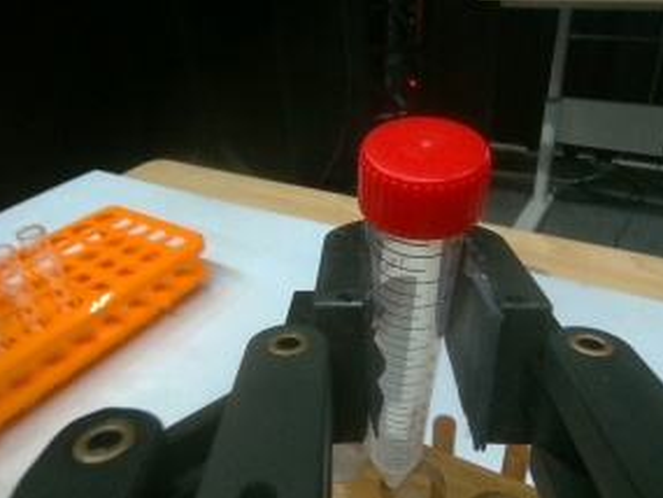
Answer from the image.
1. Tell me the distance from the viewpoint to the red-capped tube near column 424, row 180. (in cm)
6.5 cm, roughly.
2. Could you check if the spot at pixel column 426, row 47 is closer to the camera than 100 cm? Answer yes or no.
No.
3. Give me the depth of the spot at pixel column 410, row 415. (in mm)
110 mm.
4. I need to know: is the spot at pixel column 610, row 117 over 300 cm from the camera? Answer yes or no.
No.
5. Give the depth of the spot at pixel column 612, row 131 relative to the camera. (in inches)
Roughly 58.8 in.
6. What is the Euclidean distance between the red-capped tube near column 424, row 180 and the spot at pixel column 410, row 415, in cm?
Somewhere around 6.4 cm.
